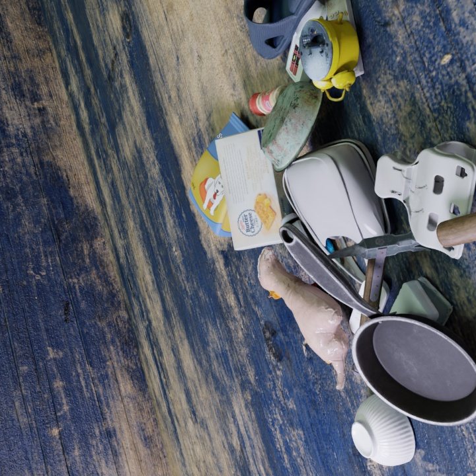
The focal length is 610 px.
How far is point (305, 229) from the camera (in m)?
1.045
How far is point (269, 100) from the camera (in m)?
1.040
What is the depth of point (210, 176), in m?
1.171
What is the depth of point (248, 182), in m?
1.075
